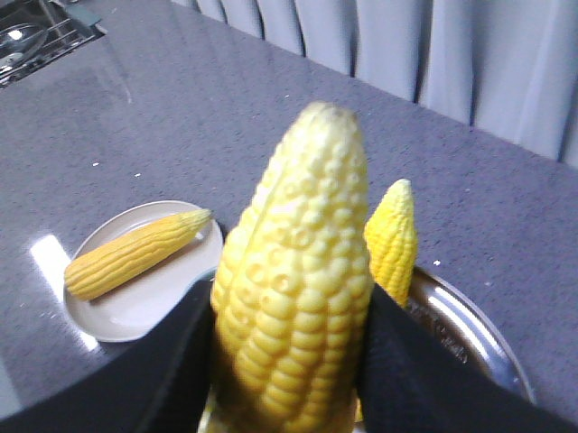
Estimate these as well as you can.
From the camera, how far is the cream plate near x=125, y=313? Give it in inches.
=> Approximately 20.1 in.
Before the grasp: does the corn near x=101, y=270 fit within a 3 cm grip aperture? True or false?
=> false
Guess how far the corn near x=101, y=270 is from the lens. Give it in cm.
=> 51.1 cm from the camera.
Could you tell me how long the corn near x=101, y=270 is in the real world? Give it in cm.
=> close to 17.6 cm
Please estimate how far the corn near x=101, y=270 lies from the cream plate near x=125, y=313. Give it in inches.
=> Approximately 2.2 in.
